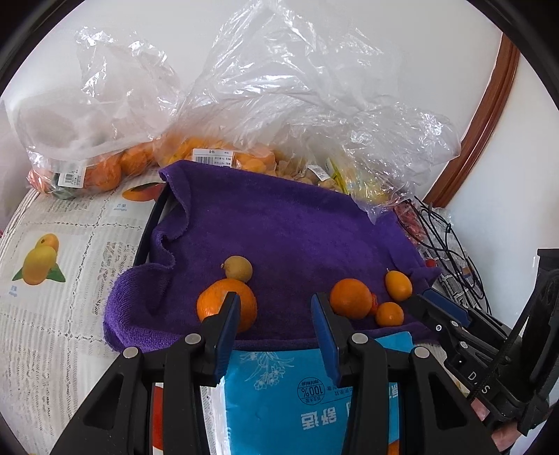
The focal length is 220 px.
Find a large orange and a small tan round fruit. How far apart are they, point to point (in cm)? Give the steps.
Large orange: at (212, 299), depth ≈ 13.3 cm
Small tan round fruit: at (238, 267), depth ≈ 17.6 cm
Gap across the image ≈ 1.9 cm
Depth gap = 17.6 − 13.3 = 4.3 cm
Total distance = √(gap across the image² + depth gap²) = √(1.9² + 4.3²) = 4.7 cm
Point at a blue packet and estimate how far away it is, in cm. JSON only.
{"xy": [297, 395], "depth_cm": 9.0}
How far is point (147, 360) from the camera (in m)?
0.062
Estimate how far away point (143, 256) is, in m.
0.145
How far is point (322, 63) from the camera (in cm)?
9.2
